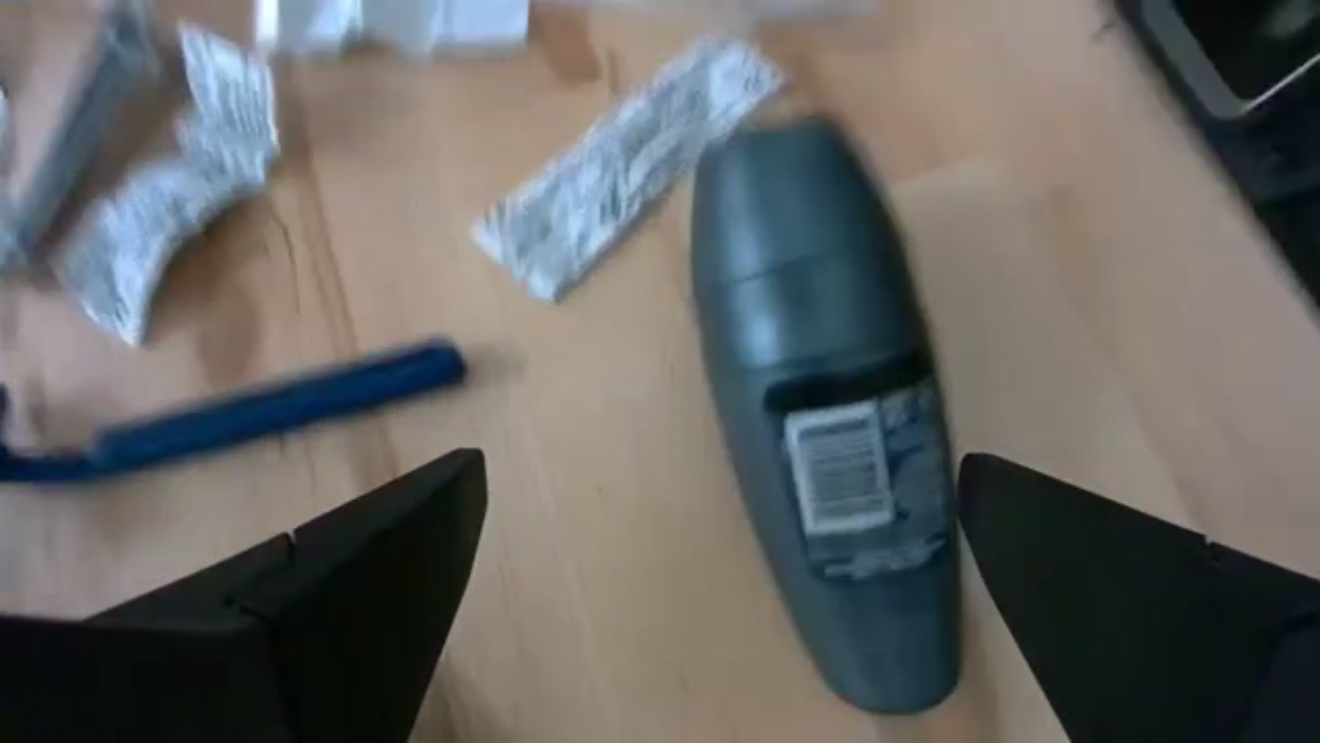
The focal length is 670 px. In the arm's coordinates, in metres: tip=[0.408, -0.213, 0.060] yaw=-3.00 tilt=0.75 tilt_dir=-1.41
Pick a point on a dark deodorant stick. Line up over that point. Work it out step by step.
Dark deodorant stick: pixel (826, 486)
Going straight down, the gripper lands at: (714, 536)
Error right in the image ≈ 0.019 m
Error up in the image ≈ 0.003 m
Image right, in the arm's axes = (cos(yaw), sin(yaw)) = (cos(-3.00), sin(-3.00)) = (-0.990, -0.141)
Image up, in the arm's axes = (-sin(yaw), cos(yaw)) = (0.141, -0.990)
Move = error right × image right + error up × image up = 0.019 × (-0.990, -0.141) + 0.003 × (0.141, -0.990) = (-0.018, -0.006) m
Target = tip + move = (0.408, -0.213) + (-0.018, -0.006) = (0.390, -0.219) m
Length of the move = √((-0.018)² + (-0.006)²) = 0.019 m
Lined up to begin with (within 0.02 m)? 0.019 < 0.02, so yes
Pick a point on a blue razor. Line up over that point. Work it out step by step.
Blue razor: pixel (250, 415)
Going straight down, the gripper lands at: (714, 536)
Error right in the image ≈ -0.105 m
Error up in the image ≈ 0.026 m
Image right, in the arm's axes = (cos(yaw), sin(yaw)) = (cos(-3.00), sin(-3.00)) = (-0.990, -0.141)
Image up, in the arm's axes = (-sin(yaw), cos(yaw)) = (0.141, -0.990)
Move = error right × image right + error up × image up = -0.105 × (-0.990, -0.141) + 0.026 × (0.141, -0.990) = (0.108, -0.011) m
Target = tip + move = (0.408, -0.213) + (0.108, -0.011) = (0.516, -0.224) m
Length of the move = √(0.108² + (-0.011)²) = 0.109 m
Lined up to begin with (within 0.02 m)? 0.109 ≥ 0.02, so no
